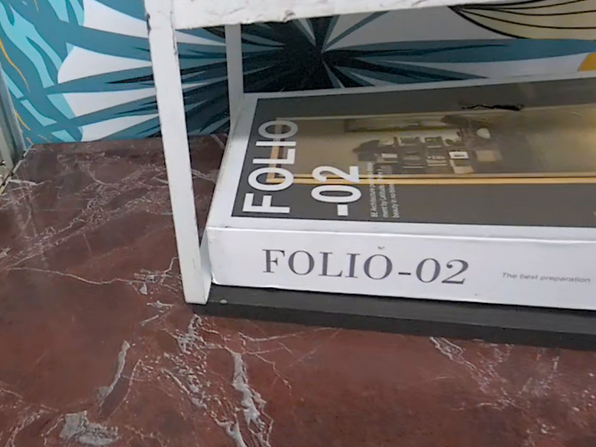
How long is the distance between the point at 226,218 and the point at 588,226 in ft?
0.550

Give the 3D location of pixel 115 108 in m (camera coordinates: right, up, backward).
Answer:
(-0.178, 0.108, -0.497)

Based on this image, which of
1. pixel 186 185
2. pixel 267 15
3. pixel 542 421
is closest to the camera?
pixel 267 15

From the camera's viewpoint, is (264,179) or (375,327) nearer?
(375,327)

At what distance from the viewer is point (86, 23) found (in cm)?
45.0

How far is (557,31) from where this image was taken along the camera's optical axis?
0.499 metres

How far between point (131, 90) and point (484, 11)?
29.5 centimetres

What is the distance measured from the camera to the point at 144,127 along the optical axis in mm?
509

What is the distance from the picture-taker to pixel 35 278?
33.4cm

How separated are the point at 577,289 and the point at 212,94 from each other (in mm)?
310

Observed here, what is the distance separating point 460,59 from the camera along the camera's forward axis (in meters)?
0.503

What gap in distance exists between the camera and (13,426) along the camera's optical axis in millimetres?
251

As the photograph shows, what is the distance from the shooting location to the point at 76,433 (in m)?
0.252

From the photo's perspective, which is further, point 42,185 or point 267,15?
point 42,185

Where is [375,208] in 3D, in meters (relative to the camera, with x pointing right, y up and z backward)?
(0.036, 0.008, -0.313)

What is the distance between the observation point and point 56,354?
0.944 ft

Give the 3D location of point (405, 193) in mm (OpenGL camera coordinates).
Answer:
(52, 16, -326)

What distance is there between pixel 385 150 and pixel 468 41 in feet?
0.598

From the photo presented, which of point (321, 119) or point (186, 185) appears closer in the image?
point (186, 185)

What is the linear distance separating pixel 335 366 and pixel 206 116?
0.287 metres

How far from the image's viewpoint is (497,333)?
1.021 ft

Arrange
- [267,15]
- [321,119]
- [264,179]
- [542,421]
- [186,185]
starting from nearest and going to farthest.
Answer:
[267,15]
[186,185]
[542,421]
[264,179]
[321,119]

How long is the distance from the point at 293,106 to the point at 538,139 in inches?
5.83
